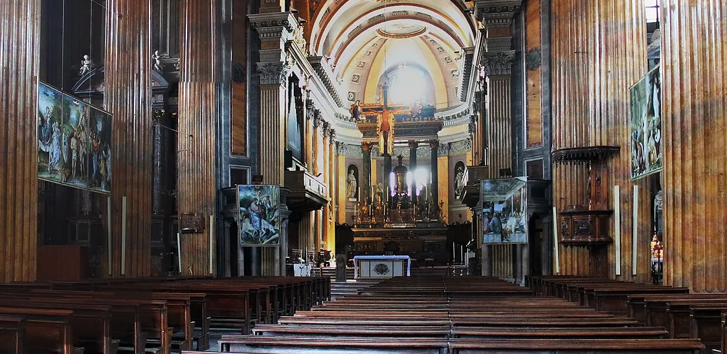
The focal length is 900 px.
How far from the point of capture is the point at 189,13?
22.7m

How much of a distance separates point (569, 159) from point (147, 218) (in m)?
7.82

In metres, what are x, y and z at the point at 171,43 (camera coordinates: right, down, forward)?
(-5.52, -3.83, 25.33)

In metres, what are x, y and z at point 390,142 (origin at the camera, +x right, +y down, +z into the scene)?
(1.43, -1.88, 49.39)

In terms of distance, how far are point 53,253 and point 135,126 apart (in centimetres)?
326

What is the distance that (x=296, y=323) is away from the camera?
6.15m

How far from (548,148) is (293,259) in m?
8.98

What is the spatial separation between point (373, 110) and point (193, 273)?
2889 cm

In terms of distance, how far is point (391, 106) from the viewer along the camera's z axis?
5388 cm

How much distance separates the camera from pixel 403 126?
51.6 m

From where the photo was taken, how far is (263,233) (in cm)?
2239

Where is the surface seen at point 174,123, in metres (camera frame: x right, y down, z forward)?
(-5.36, -1.51, 25.05)

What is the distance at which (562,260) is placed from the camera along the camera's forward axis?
57.9 ft

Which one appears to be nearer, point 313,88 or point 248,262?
point 248,262

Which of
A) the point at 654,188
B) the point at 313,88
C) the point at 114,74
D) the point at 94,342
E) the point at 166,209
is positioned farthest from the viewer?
the point at 313,88

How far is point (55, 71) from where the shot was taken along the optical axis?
24.7 meters

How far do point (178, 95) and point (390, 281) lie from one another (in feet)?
26.8

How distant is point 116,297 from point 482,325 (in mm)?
3707

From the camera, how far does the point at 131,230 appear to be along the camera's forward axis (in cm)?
1647

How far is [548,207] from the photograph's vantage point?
69.6 ft

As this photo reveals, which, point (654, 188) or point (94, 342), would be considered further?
point (654, 188)

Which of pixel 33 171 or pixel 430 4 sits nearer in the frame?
pixel 33 171

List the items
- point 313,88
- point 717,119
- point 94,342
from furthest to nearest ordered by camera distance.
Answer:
1. point 313,88
2. point 717,119
3. point 94,342
